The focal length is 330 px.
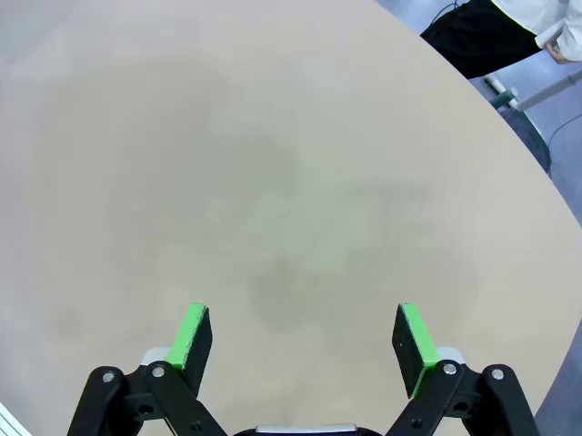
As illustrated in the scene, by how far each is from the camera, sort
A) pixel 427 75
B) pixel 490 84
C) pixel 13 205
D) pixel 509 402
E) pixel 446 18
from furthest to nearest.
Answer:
pixel 490 84 → pixel 446 18 → pixel 427 75 → pixel 13 205 → pixel 509 402

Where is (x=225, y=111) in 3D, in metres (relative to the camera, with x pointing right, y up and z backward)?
(-0.058, 0.098, -0.267)

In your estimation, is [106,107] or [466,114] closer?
[106,107]

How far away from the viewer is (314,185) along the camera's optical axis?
27.4 cm

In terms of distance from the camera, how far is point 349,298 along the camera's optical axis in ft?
0.879

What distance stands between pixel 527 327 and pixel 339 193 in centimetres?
27.8

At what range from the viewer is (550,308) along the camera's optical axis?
312 mm

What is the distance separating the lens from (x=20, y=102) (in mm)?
231

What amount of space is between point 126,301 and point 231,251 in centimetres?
9.6

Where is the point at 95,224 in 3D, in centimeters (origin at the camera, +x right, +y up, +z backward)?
(-16.3, 0.1, -23.7)

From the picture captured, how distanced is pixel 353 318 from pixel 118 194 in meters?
0.221

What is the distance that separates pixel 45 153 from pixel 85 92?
0.068 metres

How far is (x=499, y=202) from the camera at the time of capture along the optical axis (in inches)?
12.22

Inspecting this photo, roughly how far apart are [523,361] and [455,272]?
163 millimetres

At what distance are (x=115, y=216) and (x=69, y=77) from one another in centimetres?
15.4

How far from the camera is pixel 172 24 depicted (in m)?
0.268

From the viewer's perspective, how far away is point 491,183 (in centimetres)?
31.1

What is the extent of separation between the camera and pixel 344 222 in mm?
275

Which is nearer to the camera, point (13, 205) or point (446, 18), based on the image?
point (13, 205)

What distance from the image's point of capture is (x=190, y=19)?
27.2 centimetres

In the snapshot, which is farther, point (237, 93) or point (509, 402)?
point (237, 93)

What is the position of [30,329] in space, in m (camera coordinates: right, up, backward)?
(-0.233, -0.092, -0.215)

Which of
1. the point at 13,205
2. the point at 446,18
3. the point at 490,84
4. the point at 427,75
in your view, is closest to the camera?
the point at 13,205
